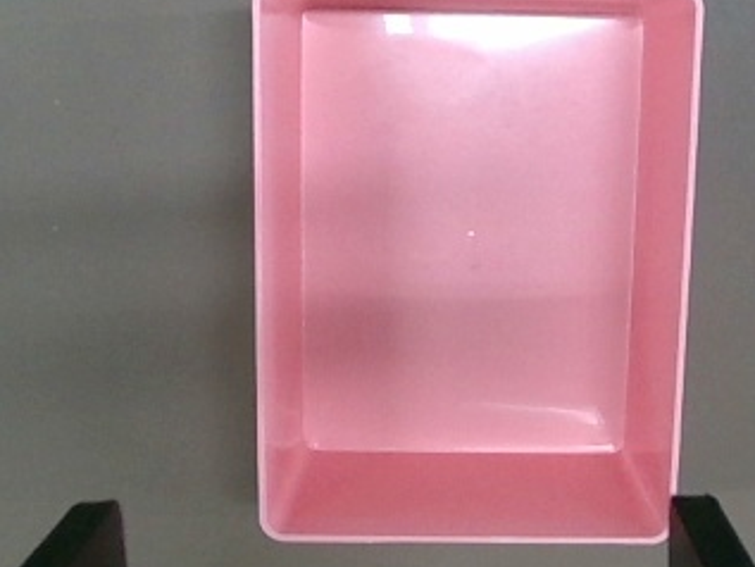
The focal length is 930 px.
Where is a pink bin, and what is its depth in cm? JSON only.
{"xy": [475, 258], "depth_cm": 61.0}
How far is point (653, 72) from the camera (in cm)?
57.1
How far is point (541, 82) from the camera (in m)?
0.594
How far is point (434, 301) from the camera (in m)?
0.614
